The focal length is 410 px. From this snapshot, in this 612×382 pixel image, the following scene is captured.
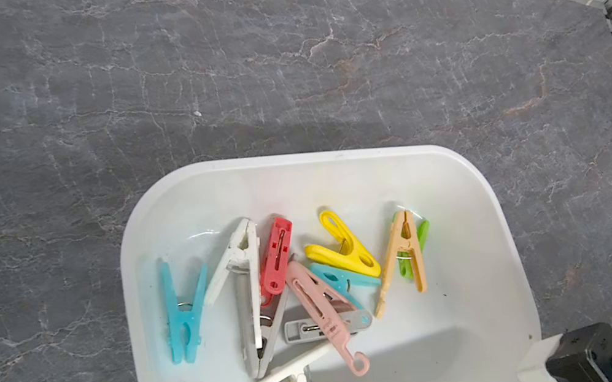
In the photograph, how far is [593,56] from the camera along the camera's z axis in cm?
55.6

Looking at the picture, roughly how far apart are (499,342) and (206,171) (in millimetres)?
221

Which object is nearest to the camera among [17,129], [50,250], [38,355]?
[38,355]

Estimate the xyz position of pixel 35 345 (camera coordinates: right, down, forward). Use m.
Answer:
(-0.141, 0.077, 0.213)

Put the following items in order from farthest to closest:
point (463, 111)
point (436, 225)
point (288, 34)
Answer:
point (463, 111) → point (288, 34) → point (436, 225)

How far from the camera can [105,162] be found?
26.6 centimetres

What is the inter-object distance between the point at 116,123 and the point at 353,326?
0.644ft

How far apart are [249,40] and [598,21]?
1.736ft

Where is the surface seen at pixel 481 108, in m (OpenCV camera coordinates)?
(0.179, -0.075, 0.425)

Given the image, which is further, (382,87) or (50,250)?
(382,87)

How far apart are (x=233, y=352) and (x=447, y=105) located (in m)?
0.297

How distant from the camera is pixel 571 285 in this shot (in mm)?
378

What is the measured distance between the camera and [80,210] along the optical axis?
0.816 ft

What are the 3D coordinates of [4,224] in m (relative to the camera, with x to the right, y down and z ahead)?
(-0.164, 0.019, 0.232)

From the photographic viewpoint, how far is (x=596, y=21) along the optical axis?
59.6cm

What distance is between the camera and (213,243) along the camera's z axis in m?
0.263

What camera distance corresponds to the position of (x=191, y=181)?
0.215 m

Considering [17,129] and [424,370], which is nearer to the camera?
[17,129]

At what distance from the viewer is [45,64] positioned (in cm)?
27.7

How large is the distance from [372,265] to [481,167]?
0.174m

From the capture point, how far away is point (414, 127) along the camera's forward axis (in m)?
0.379

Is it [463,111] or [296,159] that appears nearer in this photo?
[296,159]

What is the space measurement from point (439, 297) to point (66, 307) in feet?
0.834
